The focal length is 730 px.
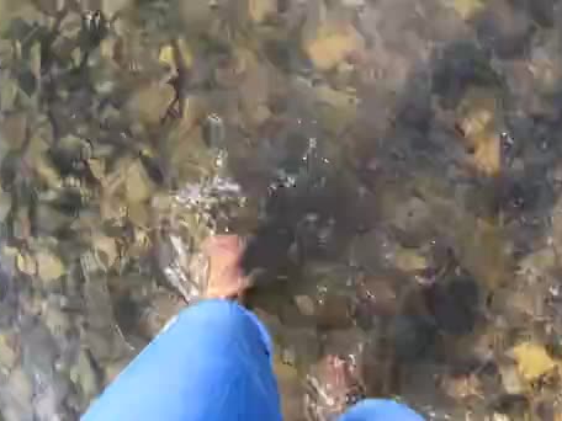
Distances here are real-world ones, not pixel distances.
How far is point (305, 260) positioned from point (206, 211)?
0.15 meters

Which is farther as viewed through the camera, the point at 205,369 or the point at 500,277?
the point at 500,277

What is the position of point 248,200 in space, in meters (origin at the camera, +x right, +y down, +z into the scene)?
(-0.04, -0.01, 0.96)

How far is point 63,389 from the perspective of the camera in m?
1.02

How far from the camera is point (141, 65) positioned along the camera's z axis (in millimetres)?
973

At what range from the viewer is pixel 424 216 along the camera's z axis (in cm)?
92

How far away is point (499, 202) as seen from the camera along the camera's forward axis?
2.97 ft

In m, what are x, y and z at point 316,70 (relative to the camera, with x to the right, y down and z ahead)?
(0.05, -0.18, 0.94)

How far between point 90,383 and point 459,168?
572 mm

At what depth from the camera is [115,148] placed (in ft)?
3.21

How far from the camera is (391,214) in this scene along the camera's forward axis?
0.93m

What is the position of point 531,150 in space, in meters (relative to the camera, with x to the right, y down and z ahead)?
(0.31, -0.07, 0.90)

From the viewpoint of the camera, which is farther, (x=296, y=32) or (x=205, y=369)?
(x=296, y=32)

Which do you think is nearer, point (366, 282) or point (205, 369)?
point (205, 369)

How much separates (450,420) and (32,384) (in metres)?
0.57

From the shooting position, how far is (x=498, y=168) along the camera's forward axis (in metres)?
0.90

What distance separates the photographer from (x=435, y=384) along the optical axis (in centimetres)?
93

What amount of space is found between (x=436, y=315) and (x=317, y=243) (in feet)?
0.58

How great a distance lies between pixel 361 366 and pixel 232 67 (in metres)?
0.43

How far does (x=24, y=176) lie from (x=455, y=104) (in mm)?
585

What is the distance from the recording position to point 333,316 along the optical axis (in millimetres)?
940
